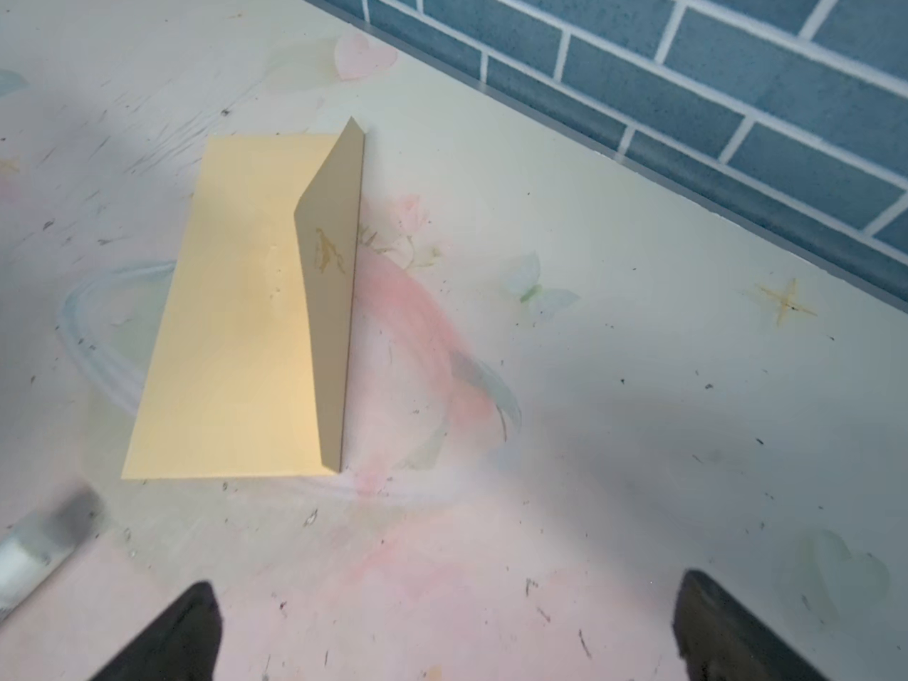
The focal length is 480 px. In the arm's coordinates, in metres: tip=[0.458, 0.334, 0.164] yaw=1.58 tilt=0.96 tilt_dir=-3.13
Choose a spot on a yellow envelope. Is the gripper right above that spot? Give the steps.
Yellow envelope: pixel (242, 402)
Going straight down, the gripper lands at: (440, 604)
Offset right in the image: about -0.107 m
Offset up in the image: about 0.091 m
Image right, in the arm's axes = (cos(yaw), sin(yaw)) = (cos(1.58), sin(1.58)) = (-0.009, 1.000)
Image up, in the arm's axes = (-sin(yaw), cos(yaw)) = (-1.000, -0.009)
Move = offset right * image right + offset up * image up = -0.107 * (-0.009, 1.000) + 0.091 * (-1.000, -0.009) = (-0.090, -0.108) m
New position = tip + move = (0.458, 0.334) + (-0.090, -0.108) = (0.368, 0.226) m
Length of the move = sqrt((-0.090)^2 + (-0.108)^2) = 0.141 m
Lined up (within 0.02 m)? 0.141 >= 0.02, so no
